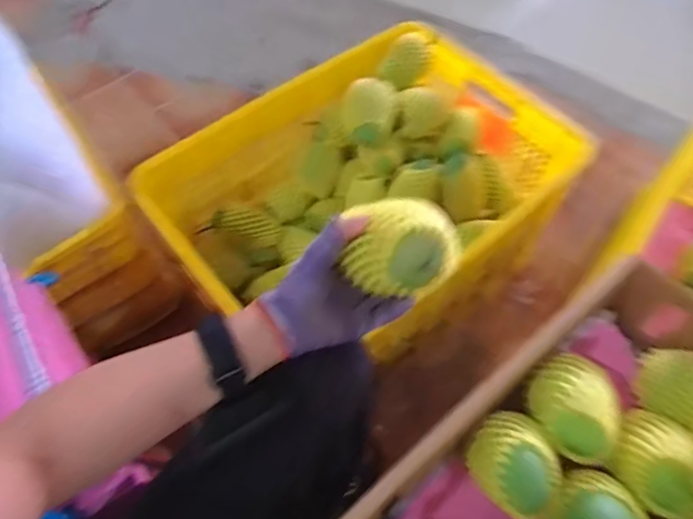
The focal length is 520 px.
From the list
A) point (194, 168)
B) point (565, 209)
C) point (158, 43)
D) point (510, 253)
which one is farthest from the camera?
point (158, 43)

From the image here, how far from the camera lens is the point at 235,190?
3.002ft

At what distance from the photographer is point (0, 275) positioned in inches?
19.07

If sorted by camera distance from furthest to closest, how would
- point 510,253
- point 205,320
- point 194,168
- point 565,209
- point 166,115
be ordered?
point 166,115, point 565,209, point 510,253, point 194,168, point 205,320

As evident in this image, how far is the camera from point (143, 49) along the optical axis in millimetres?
1422

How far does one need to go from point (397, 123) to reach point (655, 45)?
155.3 centimetres

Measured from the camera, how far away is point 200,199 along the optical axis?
0.87 m

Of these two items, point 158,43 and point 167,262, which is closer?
point 167,262

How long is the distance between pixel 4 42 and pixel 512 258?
840mm

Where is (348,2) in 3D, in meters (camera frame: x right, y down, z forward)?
(0.007, -0.845, 1.724)

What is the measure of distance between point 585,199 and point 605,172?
0.07m

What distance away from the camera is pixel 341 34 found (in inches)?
69.79

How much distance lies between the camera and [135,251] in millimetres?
792

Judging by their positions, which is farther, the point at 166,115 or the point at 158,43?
the point at 158,43

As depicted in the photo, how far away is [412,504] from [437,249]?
9.38 inches

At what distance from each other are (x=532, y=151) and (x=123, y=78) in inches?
36.43

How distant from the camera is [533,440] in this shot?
16.59 inches

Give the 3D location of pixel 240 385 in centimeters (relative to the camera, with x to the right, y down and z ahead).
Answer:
(-8.2, 9.8, 40.7)

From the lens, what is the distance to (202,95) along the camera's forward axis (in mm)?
1338

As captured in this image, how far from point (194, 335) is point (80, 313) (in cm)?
48.7

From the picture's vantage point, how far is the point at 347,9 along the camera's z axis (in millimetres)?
1737

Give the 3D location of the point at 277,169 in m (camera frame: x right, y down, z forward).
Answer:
(-0.125, -0.163, 0.951)

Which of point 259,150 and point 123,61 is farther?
point 123,61
